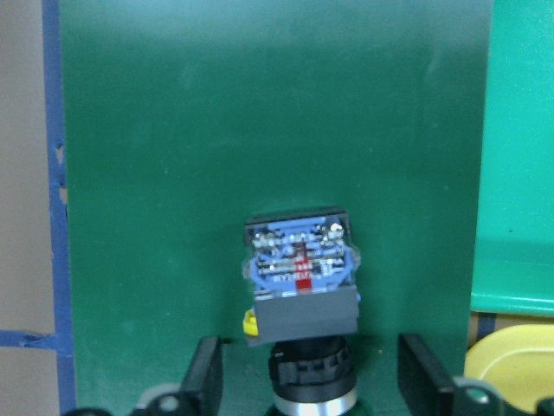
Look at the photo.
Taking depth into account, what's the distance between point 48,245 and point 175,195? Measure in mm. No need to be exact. That's roughly 122mm.
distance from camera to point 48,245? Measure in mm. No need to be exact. Roughly 223mm from the viewpoint.
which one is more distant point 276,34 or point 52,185 Point 52,185 is farther.
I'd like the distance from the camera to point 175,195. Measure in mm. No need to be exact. It's roughly 146mm from the lens.
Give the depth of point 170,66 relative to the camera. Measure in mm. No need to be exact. That's 140mm.
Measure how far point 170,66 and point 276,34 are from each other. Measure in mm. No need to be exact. About 38mm apart.
